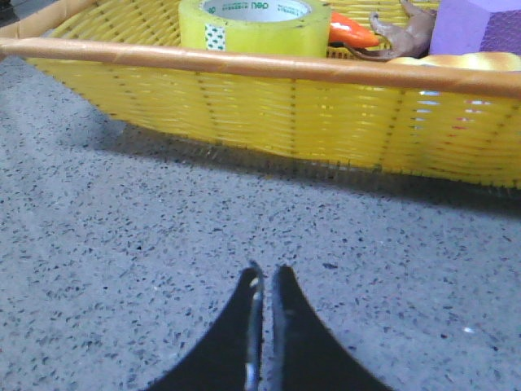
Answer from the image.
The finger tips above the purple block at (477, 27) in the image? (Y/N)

N.

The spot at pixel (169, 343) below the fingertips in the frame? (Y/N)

Y.

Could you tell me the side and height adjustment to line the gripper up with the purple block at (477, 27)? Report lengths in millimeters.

right by 149; up by 77

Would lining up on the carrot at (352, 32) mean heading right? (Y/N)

Y.

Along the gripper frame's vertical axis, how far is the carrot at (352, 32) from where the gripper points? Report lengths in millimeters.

up by 74

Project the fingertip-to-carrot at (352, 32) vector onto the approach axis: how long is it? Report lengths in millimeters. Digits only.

263

